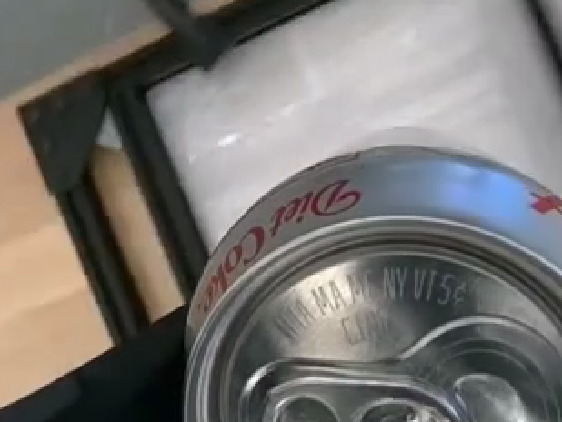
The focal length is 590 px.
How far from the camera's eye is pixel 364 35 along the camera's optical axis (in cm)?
34.2

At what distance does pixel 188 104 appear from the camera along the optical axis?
371mm

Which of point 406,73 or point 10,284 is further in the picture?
point 10,284

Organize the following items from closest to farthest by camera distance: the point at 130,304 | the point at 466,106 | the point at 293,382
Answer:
the point at 293,382 < the point at 466,106 < the point at 130,304

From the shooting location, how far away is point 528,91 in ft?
1.056

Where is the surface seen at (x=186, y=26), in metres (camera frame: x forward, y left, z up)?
(0.348, 0.054, 0.107)

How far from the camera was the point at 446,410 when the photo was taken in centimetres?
8.3

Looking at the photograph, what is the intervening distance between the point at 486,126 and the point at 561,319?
267mm

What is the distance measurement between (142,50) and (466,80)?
19.3cm

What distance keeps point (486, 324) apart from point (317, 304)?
0.081ft

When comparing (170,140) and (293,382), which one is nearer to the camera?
(293,382)

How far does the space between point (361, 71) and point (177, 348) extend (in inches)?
11.17

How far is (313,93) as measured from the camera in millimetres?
351

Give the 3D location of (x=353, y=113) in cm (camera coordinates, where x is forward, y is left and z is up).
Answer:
(34.6, -4.3, 5.7)

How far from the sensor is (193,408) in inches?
3.54

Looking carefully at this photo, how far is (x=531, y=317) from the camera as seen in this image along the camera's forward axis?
8.2 cm

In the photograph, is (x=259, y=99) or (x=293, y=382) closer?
(x=293, y=382)

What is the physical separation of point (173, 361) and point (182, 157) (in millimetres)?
298

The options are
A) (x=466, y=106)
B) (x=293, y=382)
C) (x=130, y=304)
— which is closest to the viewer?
(x=293, y=382)

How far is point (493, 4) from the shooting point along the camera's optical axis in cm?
32.4

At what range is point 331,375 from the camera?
8.6 centimetres

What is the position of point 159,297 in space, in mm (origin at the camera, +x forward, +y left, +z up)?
(374, 76, -55)

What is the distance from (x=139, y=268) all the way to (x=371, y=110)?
6.89 inches
